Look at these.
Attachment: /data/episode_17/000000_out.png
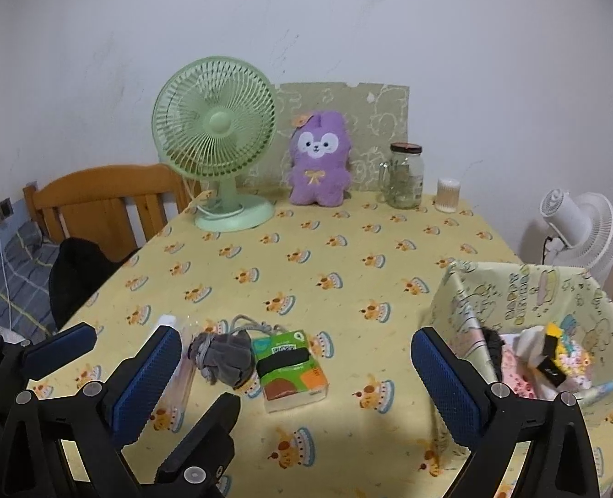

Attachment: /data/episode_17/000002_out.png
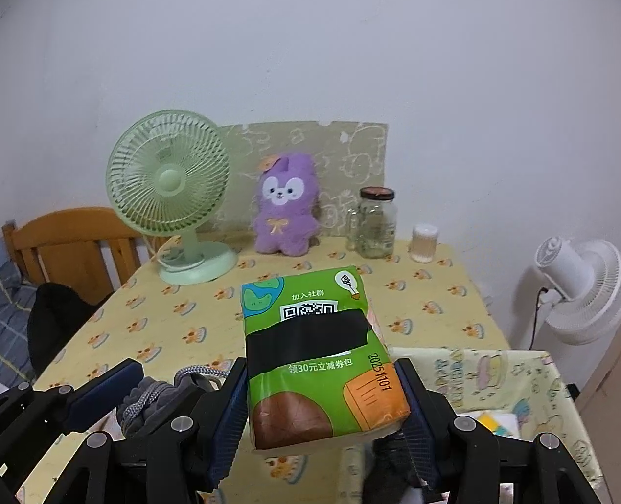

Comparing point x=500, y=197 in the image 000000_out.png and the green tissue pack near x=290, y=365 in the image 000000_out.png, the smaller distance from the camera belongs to the green tissue pack near x=290, y=365 in the image 000000_out.png.
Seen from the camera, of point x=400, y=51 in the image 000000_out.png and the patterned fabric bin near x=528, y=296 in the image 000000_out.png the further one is point x=400, y=51 in the image 000000_out.png.
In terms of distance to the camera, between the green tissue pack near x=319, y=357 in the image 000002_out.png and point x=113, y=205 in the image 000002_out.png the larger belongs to point x=113, y=205 in the image 000002_out.png.
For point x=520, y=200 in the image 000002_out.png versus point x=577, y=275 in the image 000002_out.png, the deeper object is point x=520, y=200 in the image 000002_out.png.
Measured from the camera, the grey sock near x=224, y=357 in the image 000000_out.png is 229 millimetres away.
